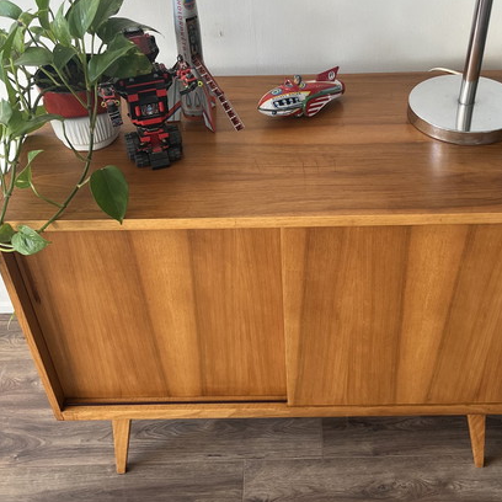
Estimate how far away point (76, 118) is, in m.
1.146
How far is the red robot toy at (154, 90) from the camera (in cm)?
111.8
